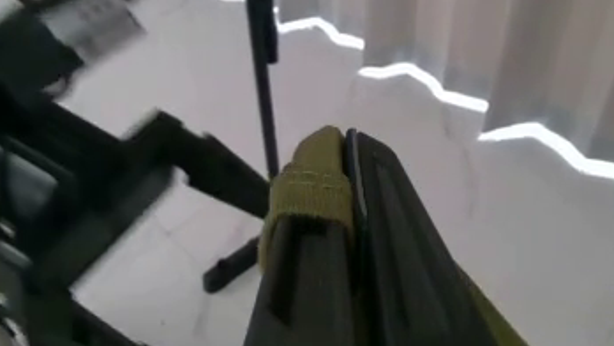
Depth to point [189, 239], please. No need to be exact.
Point [189, 239] appears at a camera distance of 49 inches.
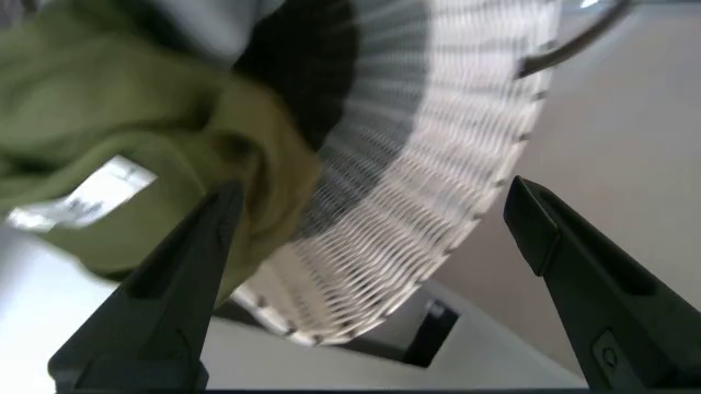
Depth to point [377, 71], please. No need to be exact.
Point [377, 71] appears at a camera distance of 18 inches.
